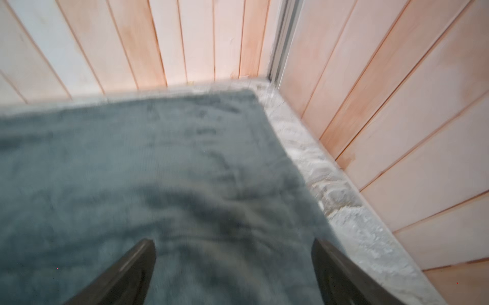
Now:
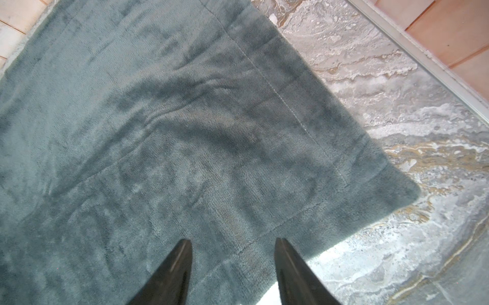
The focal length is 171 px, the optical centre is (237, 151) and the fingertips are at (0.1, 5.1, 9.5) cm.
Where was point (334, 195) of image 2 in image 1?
out of view
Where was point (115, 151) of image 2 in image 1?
[108, 249]
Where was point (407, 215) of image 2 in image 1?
out of view
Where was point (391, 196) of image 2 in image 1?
out of view
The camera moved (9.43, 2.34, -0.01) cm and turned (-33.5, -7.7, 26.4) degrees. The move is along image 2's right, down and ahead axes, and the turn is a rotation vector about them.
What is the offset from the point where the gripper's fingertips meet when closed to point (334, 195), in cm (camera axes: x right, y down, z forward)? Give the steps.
Match in image 1: out of view, so can't triangulate
Depth ≈ 18.3 cm
Right of the camera ≈ 10.3 cm
Down from the camera ≈ 4.4 cm
From the fingertips = (right, down, depth) - fingertips = (10.3, 4.4, 18.3) - (0.1, 5.1, 9.5) = (10.2, -0.7, 8.8) cm
Is that point where the fingertips would close? no
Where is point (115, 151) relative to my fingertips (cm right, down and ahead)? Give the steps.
Match in image 1: (108, 249)
Lens distortion: small
Corrected for the turn = (108, 249) rotated by (33.5, 7.7, -26.4) degrees = (182, 171)
Parallax in x = 182 - 115 = 67 px
Pixels from centre = 182 - 237 = -55 px
Depth = (focal length · move right - pixels from centre · move ahead) / parallax = (171 · 9.43 - (-55) · (-0.01)) / 67 = (1612.53 - 0.55) / 67 = 1611.98 / 67 = 24.1 cm
Right of the camera = (x - centre x) · depth / focal length = (115 - 237) · 24.1 / 171 = -17.2 cm
Down from the camera = (y - centre y) · depth / focal length = (151 - 151) · 24.1 / 171 = 0.0 cm
From the fingertips = (right, down, depth) - fingertips = (-17.2, 0.0, 24.1) - (0.1, 5.1, 9.5) = (-17.3, -5.1, 14.6) cm
Is that point where the fingertips would close? no
